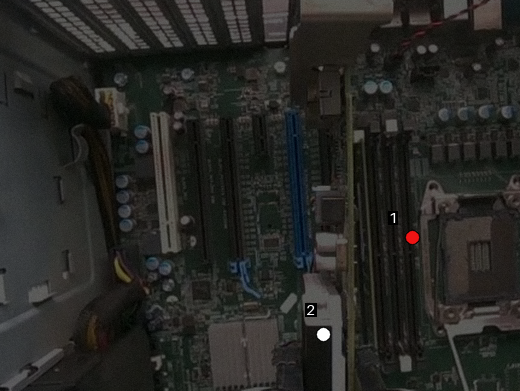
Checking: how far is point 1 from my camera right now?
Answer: Approx. 298 mm.
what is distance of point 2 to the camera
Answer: Approx. 126 mm.
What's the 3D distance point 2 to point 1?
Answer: Approx. 190 mm.
